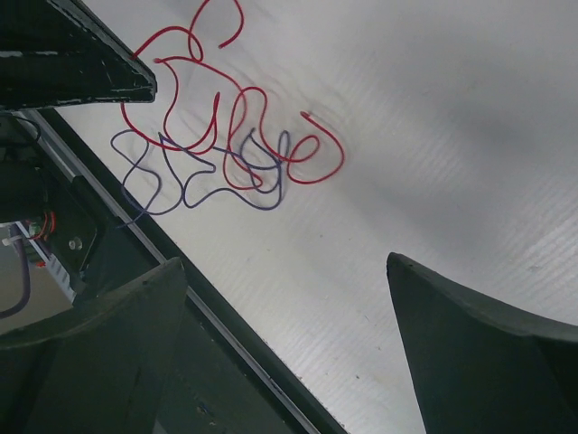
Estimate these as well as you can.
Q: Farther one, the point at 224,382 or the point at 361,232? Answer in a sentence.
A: Of the point at 224,382 and the point at 361,232, the more remote from the camera is the point at 224,382.
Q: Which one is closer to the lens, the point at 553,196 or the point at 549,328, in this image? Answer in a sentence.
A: For the point at 553,196 versus the point at 549,328, closer to the camera is the point at 549,328.
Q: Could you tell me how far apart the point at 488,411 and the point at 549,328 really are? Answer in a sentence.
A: Going straight from the point at 488,411 to the point at 549,328 covers 2.3 cm.
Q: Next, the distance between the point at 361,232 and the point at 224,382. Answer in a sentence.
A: The distance separating the point at 361,232 and the point at 224,382 is roughly 18.1 cm.
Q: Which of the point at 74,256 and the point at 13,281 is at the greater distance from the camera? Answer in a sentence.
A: Between the point at 13,281 and the point at 74,256, the one that lies farther from the camera is the point at 13,281.
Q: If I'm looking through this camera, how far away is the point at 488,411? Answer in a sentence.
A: From where the picture was taken, the point at 488,411 is about 7.6 cm away.
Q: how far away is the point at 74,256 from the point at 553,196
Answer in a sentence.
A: The 3D distance between the point at 553,196 and the point at 74,256 comes to 40.8 cm.
